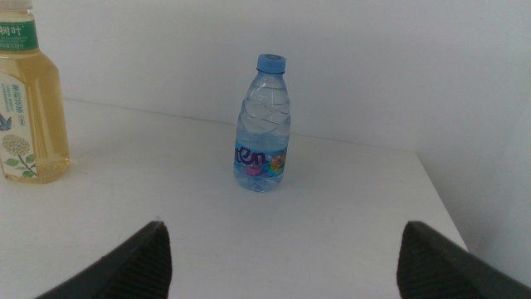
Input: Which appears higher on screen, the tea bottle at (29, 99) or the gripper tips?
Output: In the shot, the tea bottle at (29, 99) appears higher than the gripper tips.
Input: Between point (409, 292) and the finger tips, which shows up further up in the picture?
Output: In the picture, the finger tips appear further up.
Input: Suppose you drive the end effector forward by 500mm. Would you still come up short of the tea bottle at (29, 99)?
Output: No.
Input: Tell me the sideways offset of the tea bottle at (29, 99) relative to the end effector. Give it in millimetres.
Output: About 248mm to the left, I think.
